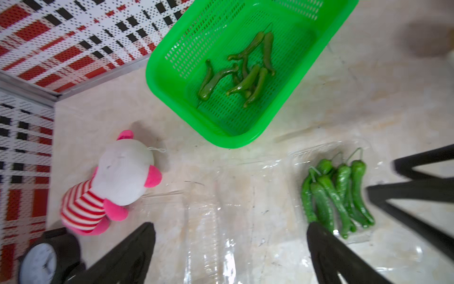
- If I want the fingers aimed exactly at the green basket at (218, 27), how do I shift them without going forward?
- Slide 2.3 cm left and 14.3 cm up.
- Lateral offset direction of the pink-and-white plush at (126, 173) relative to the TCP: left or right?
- Left, that's it.
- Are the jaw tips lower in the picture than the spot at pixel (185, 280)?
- No.
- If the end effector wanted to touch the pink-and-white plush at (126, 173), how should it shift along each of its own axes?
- It's 18.6 cm left, 9.4 cm down and 17.3 cm forward.
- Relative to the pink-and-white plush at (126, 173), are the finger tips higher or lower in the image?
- In the image, the finger tips appear lower than the pink-and-white plush at (126, 173).
